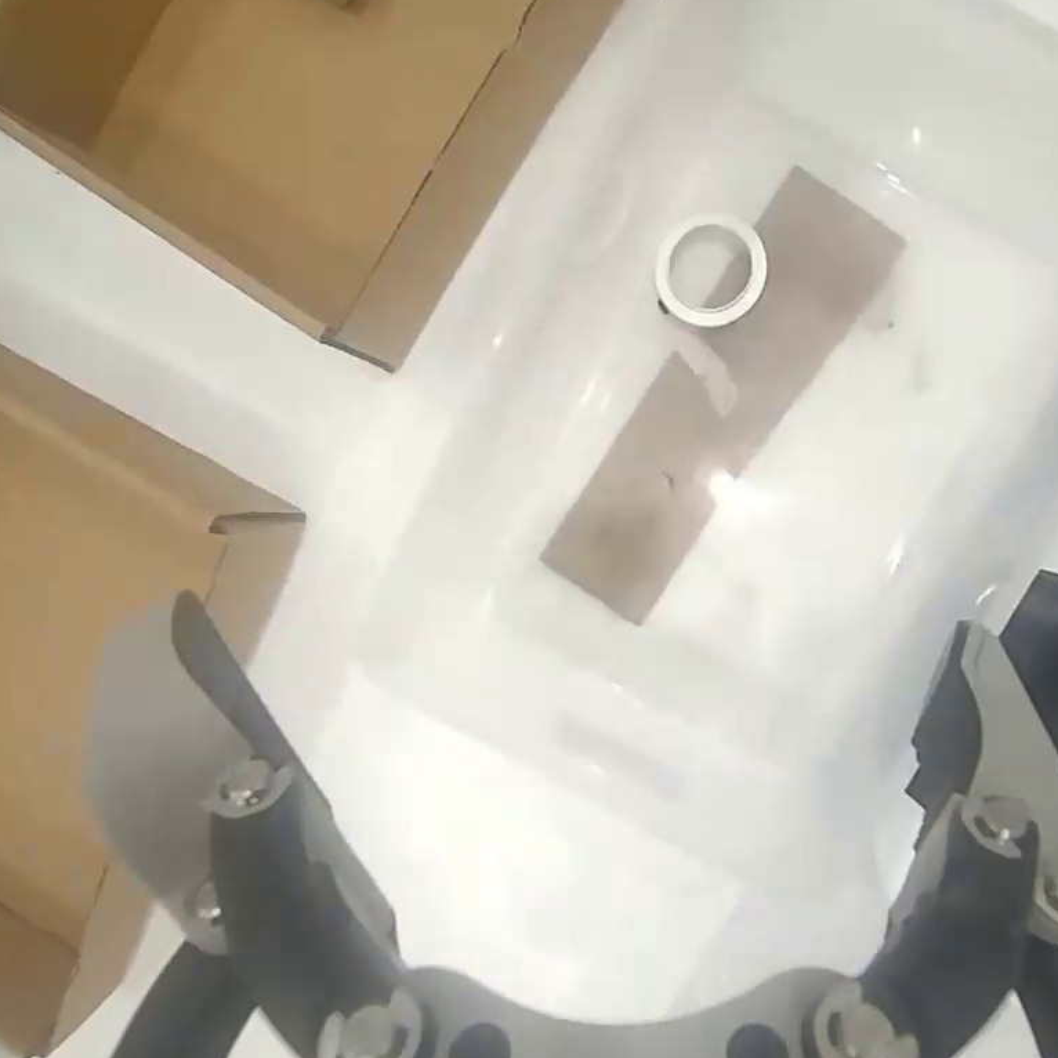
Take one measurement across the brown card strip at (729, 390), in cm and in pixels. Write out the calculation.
Physical size ≈ 21.3 cm
Endpoints: (595, 595), (852, 205)
Apparent size = sqrt((852 - 595)^2 + (595 - 205)^2) = 467 px
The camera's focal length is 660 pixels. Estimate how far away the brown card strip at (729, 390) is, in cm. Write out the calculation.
Distance from the camera = focal length * physical size / apparent size = 660 * 21.3 / 467 = 30.1 cm
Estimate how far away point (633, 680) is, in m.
0.327
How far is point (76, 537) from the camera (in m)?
0.344
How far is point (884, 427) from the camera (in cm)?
30.3
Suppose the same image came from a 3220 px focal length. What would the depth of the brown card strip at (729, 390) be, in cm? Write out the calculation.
Distance from the camera = focal length * physical size / apparent size = 3220 * 21.3 / 467 = 146.9 cm
